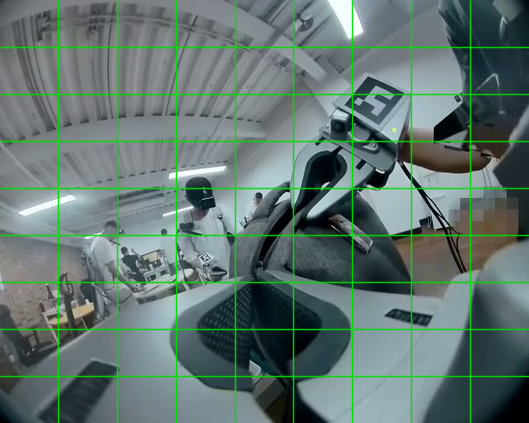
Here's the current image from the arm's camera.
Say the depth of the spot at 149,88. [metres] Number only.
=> 1.1
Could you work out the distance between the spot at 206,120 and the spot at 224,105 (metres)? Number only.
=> 0.4
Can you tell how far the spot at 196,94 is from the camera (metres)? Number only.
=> 1.5
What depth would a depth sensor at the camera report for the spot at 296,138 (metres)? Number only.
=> 2.6
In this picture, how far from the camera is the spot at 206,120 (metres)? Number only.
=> 2.0
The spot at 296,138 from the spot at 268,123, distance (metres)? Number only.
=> 0.7
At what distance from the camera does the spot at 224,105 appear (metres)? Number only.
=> 2.0
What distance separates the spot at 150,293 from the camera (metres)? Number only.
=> 1.4
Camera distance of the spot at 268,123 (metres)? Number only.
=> 2.8
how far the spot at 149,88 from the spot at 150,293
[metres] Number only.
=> 2.5
